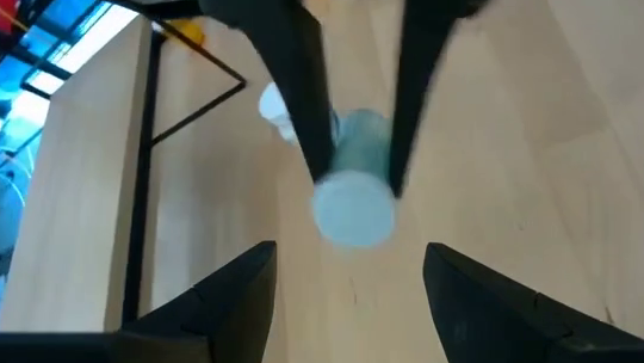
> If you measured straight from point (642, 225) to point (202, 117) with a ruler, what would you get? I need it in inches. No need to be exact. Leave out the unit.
19
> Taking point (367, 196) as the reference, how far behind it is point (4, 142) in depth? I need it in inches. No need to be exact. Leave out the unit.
145
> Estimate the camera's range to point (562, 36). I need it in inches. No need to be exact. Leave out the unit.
12
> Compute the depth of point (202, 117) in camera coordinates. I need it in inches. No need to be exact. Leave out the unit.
21
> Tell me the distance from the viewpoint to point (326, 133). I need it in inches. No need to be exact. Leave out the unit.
6
